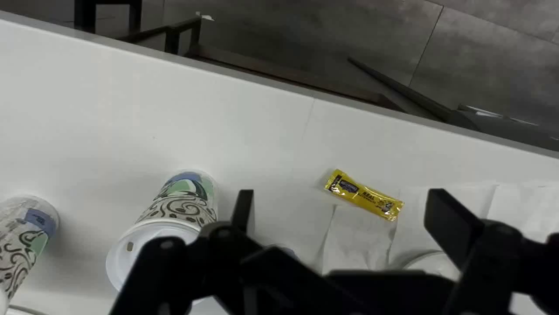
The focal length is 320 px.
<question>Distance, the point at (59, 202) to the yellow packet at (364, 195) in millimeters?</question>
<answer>358 mm</answer>
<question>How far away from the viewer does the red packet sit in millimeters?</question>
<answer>This image doesn't seem to have a red packet in it.</answer>
